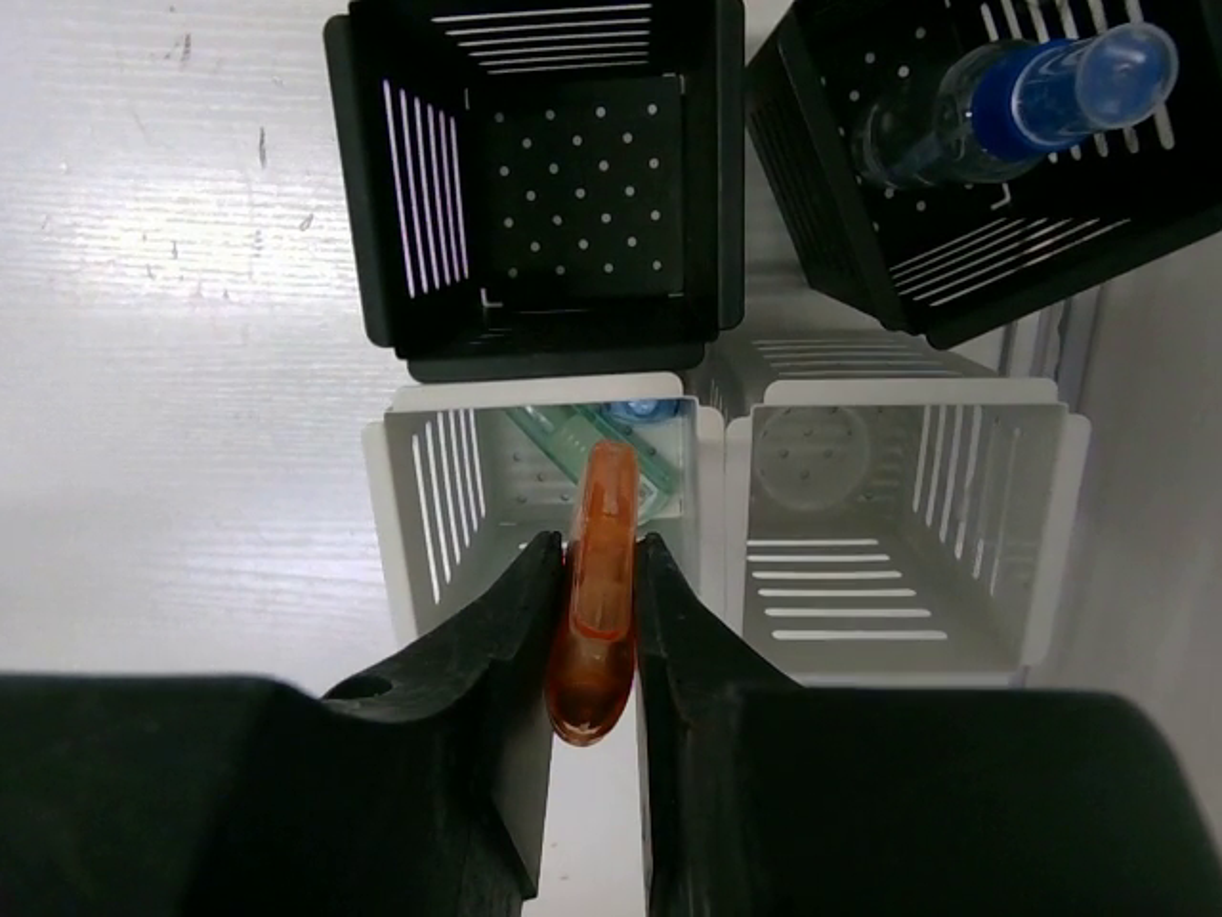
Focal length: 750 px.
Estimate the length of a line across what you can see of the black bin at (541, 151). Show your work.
Real span ≈ 8.5 cm
Edges: (348, 191), (741, 191)
Span in the image = 741 − 348 = 393 px
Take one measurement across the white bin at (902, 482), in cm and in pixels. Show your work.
Real span ≈ 8.4 cm
Edges: (726, 509), (1074, 509)
Span in the image = 1074 − 726 = 348 px
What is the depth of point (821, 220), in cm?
19.3
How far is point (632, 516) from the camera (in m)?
0.140
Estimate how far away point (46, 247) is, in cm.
27.0
